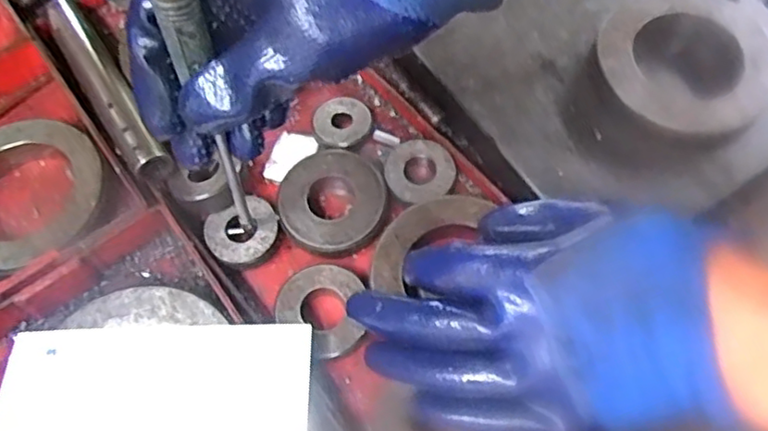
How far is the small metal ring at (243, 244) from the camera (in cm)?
36.1
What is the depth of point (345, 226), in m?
0.357
